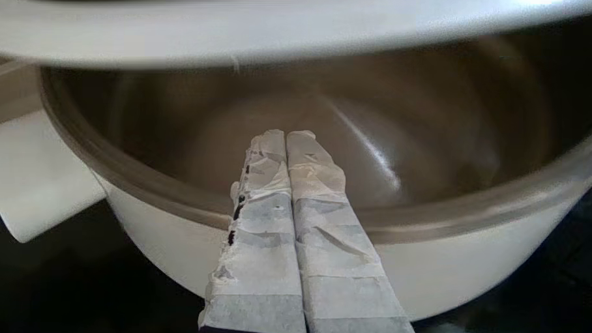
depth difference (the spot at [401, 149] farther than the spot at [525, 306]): 6 cm
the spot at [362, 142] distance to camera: 31 cm
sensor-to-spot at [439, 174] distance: 29 cm
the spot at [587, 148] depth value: 17 cm
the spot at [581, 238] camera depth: 27 cm
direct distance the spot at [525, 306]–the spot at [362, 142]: 14 cm
